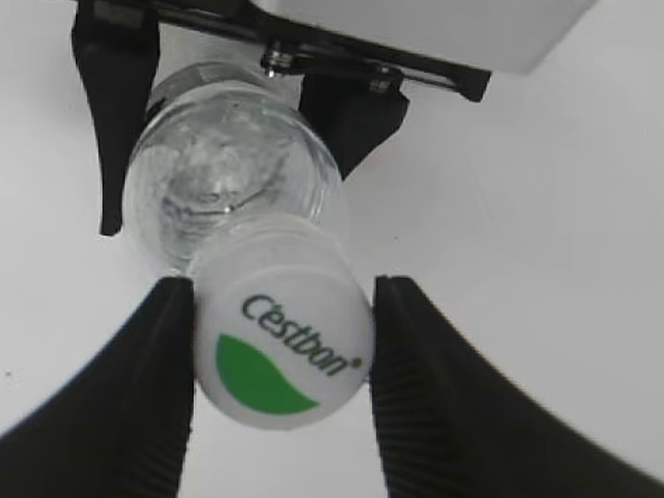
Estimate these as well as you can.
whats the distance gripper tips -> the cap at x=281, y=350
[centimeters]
0.5
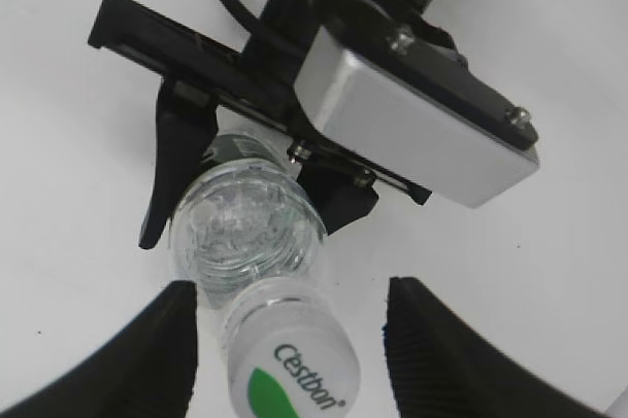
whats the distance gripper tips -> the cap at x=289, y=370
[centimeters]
1.4
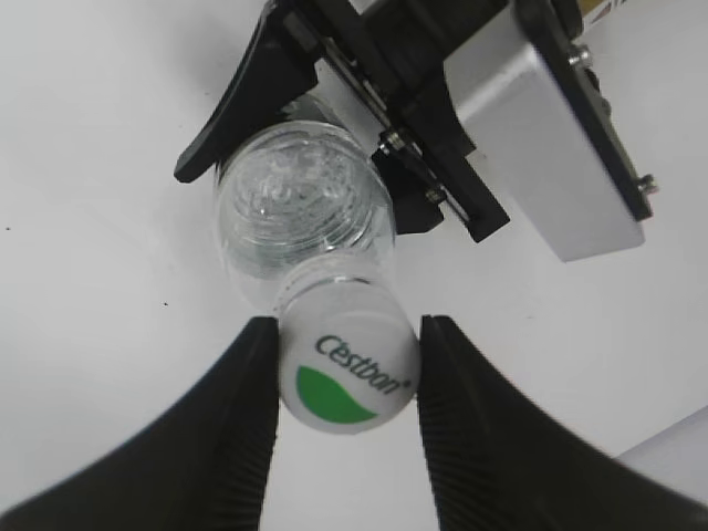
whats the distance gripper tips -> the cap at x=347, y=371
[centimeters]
0.3
